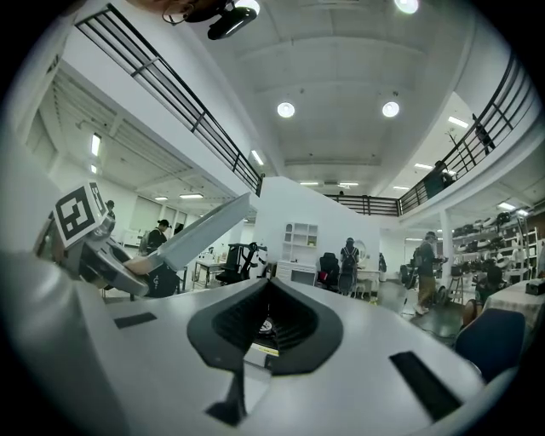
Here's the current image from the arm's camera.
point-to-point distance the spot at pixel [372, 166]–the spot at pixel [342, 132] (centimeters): 282
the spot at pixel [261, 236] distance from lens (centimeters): 397
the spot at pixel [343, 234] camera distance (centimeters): 342
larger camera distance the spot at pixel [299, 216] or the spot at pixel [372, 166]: spot at pixel [372, 166]
